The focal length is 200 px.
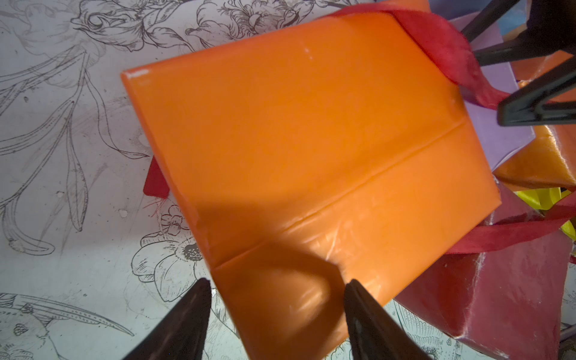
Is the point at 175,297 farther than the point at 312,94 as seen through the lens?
Yes

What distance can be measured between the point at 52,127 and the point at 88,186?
0.164 feet

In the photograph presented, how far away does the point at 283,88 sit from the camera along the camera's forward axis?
9.7 cm

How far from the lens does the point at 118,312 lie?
15.9 centimetres

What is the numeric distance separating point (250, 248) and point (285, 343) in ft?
0.129

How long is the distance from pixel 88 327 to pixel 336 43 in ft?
0.833

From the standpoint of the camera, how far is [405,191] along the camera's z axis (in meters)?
0.109

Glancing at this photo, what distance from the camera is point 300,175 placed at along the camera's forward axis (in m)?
0.092

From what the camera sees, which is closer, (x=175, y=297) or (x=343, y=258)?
(x=343, y=258)

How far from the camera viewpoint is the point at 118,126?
0.552 feet

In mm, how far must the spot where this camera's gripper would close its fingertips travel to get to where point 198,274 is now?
111

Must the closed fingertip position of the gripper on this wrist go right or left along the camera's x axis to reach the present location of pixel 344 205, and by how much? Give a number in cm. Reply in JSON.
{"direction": "right", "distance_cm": 3.2}

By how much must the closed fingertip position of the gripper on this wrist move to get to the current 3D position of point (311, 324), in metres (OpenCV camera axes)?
(0.014, 0.009, -0.009)

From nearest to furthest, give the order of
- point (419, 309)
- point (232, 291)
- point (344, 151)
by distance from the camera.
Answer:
point (232, 291) < point (344, 151) < point (419, 309)

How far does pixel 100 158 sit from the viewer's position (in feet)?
0.536

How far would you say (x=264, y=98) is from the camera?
94 mm

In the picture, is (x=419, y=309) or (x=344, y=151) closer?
(x=344, y=151)

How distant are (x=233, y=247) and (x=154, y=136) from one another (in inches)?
2.02

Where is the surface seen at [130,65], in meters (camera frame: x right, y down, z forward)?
(-0.127, -0.090, 0.174)

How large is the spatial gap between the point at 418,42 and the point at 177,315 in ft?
0.619

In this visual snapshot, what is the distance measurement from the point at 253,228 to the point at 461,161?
13.4cm

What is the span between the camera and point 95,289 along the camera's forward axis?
156mm

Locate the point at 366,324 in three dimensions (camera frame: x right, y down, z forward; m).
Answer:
(0.034, 0.054, 0.078)

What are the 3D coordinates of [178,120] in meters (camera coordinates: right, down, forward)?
(-0.040, -0.021, 0.081)

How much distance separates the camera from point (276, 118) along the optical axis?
0.093 meters

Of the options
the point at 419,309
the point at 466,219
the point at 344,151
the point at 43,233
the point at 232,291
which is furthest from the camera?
the point at 419,309

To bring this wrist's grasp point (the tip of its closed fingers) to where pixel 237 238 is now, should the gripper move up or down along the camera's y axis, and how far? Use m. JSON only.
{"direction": "up", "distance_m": 0.027}
